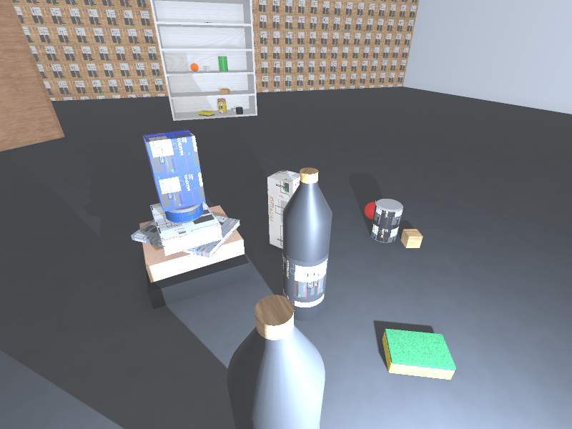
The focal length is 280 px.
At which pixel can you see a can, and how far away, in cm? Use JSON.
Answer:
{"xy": [386, 220], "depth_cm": 77.8}

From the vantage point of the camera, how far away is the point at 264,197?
1068 millimetres

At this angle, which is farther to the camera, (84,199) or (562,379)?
(84,199)

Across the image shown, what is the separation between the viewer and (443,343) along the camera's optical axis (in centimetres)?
50.1

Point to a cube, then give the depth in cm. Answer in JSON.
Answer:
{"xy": [411, 238], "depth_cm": 77.9}

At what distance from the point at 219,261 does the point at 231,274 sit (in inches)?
1.70

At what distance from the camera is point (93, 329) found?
1.854ft

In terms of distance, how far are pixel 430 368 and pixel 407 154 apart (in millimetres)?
1266

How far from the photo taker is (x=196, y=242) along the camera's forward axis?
622 mm

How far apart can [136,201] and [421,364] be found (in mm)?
1003

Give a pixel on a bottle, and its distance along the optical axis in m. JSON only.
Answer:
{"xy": [276, 372], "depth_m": 0.216}

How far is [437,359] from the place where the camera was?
1.561ft

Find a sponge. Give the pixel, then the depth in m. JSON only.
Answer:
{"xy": [417, 354], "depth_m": 0.484}

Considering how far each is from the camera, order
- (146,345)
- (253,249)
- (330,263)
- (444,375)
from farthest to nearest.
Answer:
(253,249) > (330,263) > (146,345) > (444,375)

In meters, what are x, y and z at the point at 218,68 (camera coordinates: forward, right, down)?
(2.371, -0.567, -1.227)

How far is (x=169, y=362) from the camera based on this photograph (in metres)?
0.504

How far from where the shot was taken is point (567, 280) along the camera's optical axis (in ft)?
2.246

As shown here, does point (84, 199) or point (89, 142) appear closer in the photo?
point (84, 199)

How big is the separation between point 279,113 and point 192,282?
84.36 inches

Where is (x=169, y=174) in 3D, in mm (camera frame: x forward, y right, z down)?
(586, -242, -84)

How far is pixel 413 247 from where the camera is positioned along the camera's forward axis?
796mm
